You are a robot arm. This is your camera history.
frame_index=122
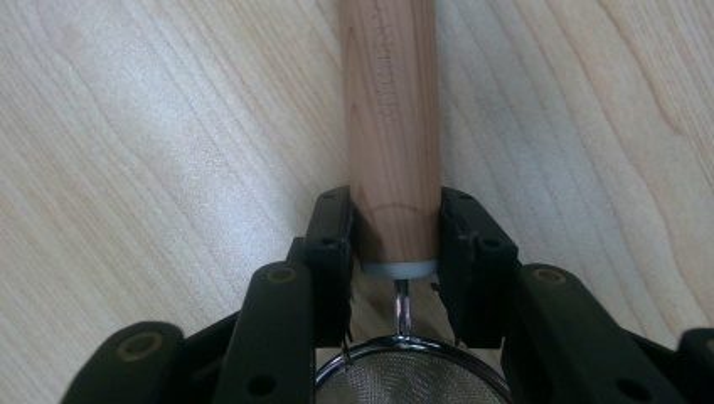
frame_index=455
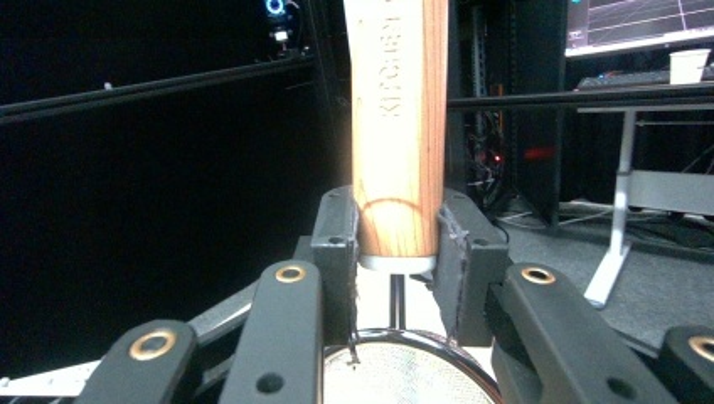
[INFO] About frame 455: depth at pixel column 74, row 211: 102.9 cm
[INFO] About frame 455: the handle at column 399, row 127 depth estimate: 9.2 cm
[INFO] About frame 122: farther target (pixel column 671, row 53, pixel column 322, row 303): pixel column 671, row 53
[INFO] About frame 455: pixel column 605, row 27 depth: 128.3 cm
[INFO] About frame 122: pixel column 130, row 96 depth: 10.3 cm
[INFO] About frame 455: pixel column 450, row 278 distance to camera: 8.5 cm
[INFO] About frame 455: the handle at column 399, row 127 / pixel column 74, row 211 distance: 123.7 cm
